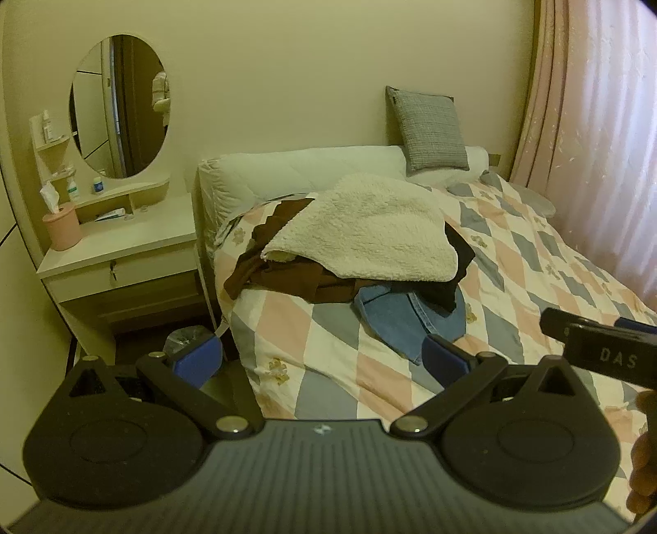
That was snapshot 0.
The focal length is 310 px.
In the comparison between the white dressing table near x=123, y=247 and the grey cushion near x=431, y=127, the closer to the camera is the white dressing table.
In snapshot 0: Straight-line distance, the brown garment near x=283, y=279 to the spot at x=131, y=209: 72.6 centimeters.
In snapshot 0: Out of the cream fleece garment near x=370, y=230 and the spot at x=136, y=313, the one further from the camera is the spot at x=136, y=313.
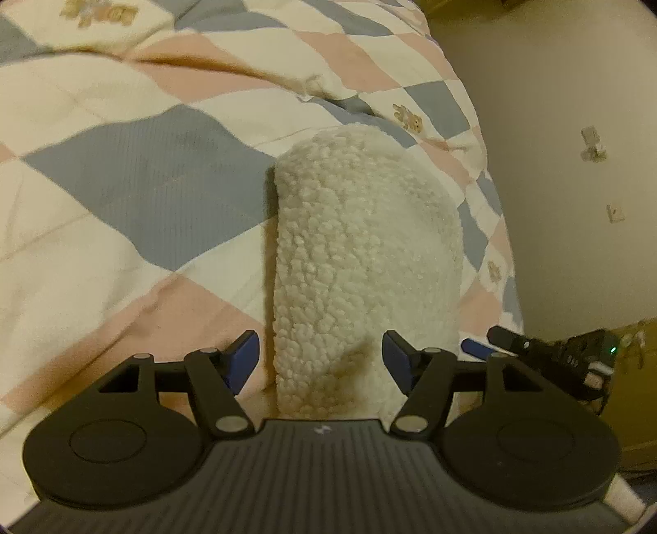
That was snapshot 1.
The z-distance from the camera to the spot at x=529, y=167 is 128.7 centimeters.
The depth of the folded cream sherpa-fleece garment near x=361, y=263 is 18.1 centimeters.
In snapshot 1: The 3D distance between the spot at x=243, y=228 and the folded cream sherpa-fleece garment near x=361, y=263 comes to 8.8 centimeters.
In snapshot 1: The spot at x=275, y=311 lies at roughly 19.6 centimeters from the camera.
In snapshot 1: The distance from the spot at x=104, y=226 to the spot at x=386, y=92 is 46.1 centimeters.
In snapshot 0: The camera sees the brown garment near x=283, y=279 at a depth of 75.9 centimeters.
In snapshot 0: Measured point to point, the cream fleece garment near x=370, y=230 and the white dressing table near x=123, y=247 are 75.3 centimeters apart.
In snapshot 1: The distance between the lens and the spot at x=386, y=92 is 44.5 centimeters.
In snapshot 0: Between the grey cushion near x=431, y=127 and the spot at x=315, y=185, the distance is 65.1 centimeters.
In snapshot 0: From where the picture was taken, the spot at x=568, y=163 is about 146.1 centimeters away.
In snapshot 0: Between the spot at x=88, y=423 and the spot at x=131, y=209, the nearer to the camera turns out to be the spot at x=88, y=423.
